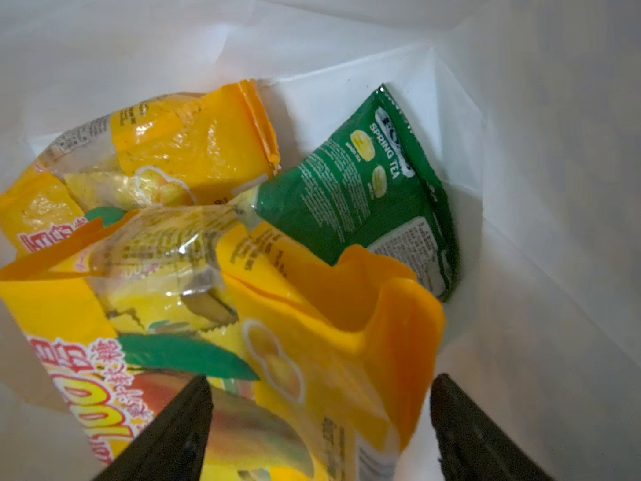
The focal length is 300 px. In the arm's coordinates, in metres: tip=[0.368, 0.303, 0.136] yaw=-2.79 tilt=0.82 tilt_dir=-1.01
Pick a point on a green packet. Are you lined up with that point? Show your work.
Green packet: at (364, 193)
Spot straight below the gripper: (326, 387)
Error right in the picture ≈ 0.010 m
Error up in the picture ≈ 0.083 m
Picture right, in the arm's axes = (cos(yaw), sin(yaw)) = (cos(-2.79), sin(-2.79)) = (-0.939, -0.344)
Picture up, in the arm's axes = (-sin(yaw), cos(yaw)) = (0.344, -0.939)
Move = error right × picture right + error up × picture up = 0.010 × (-0.939, -0.344) + 0.083 × (0.344, -0.939) = (0.019, -0.081) m
Target = tip + move = (0.368, 0.303) + (0.019, -0.081) = (0.387, 0.222) m
Length of the move = √(0.019² + (-0.081)²) = 0.083 m
Lined up (within 0.02 m)? 0.083 ≥ 0.02, so no
